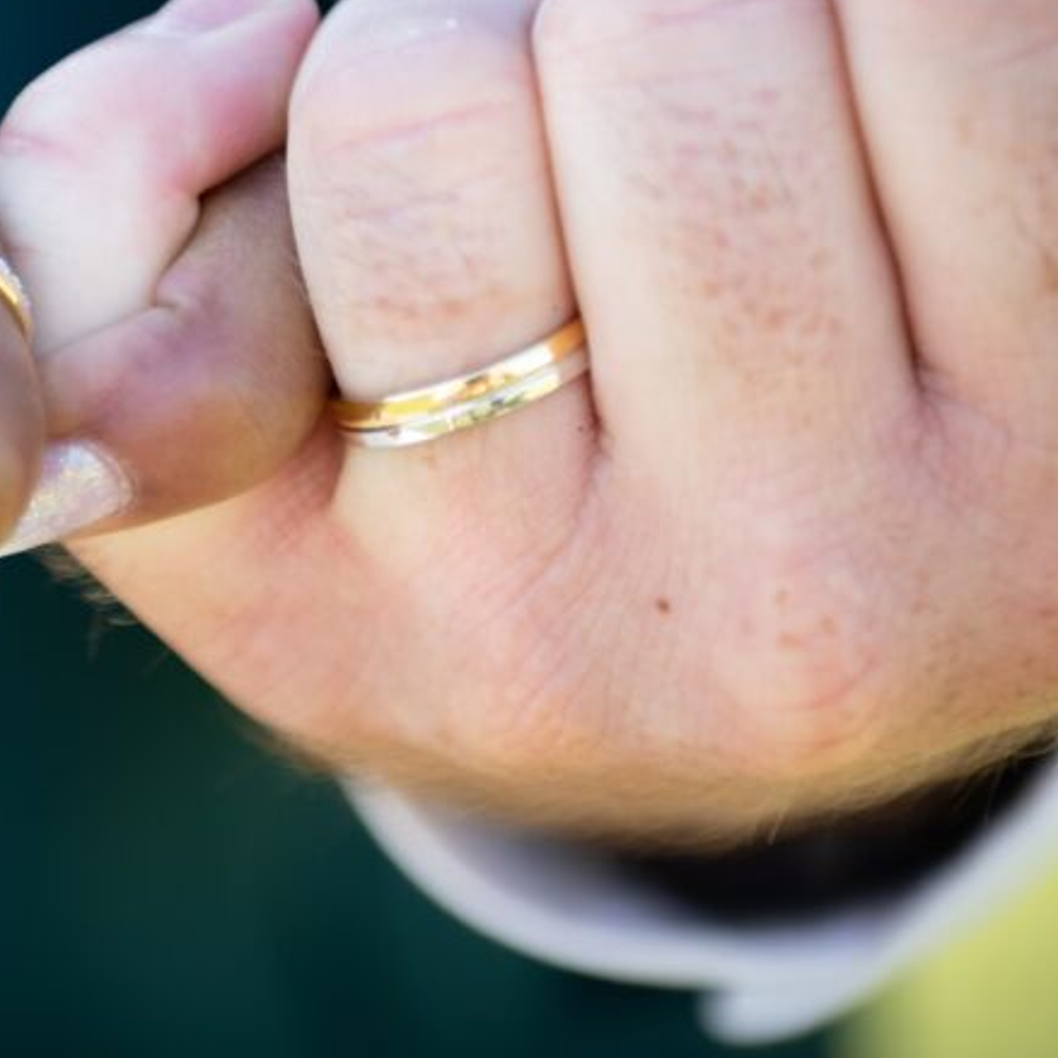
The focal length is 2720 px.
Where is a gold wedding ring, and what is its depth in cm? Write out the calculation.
Position in the image: (467, 394)
Edges: (346, 436), (585, 353)
Size in pixels = sqrt((585 - 346)^2 + (436 - 353)^2) = 253 px
Actual size ≈ 1.9 cm
Distance = focal length * actual size / size in pixels = 2720 * 1.9 / 253 = 20.4 cm
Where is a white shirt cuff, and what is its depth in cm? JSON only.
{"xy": [868, 931], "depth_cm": 27.5}
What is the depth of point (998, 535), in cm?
20.4
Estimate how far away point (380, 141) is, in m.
0.206
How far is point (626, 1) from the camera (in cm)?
20.2
